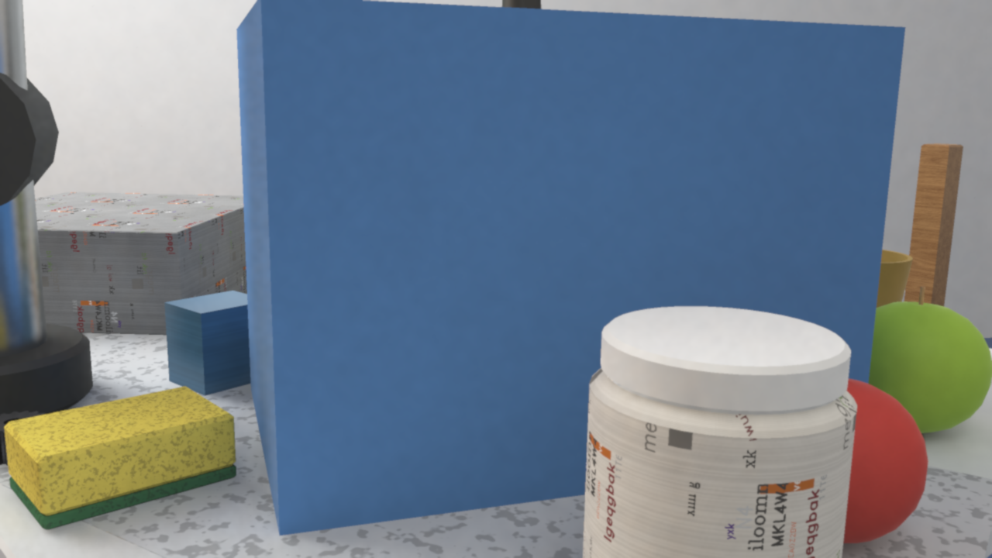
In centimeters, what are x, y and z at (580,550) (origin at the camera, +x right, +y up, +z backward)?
(3.5, -11.3, -37.1)

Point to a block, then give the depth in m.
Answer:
[208, 342], 0.549 m

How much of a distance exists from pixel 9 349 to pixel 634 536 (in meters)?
0.396

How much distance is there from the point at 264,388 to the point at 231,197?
0.514 meters

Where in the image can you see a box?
[136, 256]

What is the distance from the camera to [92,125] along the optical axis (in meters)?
2.643

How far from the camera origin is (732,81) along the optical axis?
15.96 inches

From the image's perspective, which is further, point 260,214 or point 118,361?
point 118,361

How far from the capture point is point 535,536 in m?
0.383

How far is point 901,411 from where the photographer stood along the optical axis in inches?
14.45

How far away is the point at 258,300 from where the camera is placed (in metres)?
0.443

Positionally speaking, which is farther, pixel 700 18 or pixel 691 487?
pixel 700 18

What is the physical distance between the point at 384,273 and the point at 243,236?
19.37 inches

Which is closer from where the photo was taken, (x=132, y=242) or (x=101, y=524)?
(x=101, y=524)

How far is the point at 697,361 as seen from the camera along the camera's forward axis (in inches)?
10.42

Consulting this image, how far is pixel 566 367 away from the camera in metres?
0.407

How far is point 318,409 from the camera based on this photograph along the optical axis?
37.4cm

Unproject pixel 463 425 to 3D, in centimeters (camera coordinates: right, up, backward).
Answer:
(-1.4, -6.5, -39.7)

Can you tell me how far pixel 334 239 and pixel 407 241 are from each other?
30 millimetres
